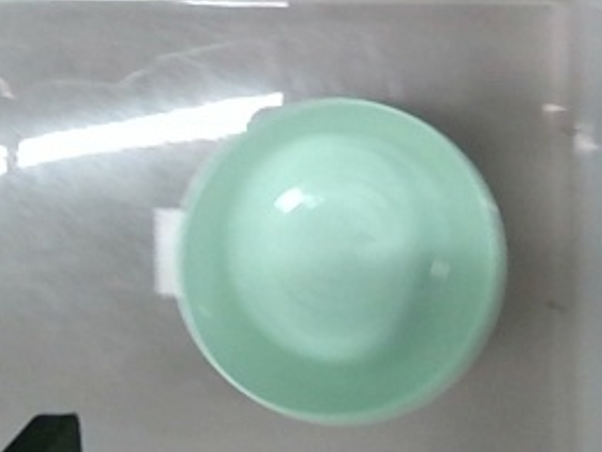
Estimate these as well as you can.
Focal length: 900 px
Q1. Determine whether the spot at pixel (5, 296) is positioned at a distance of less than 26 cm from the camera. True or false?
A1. False

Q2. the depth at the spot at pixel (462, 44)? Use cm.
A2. 36.9 cm

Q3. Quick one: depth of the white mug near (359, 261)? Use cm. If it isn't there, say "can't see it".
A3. can't see it

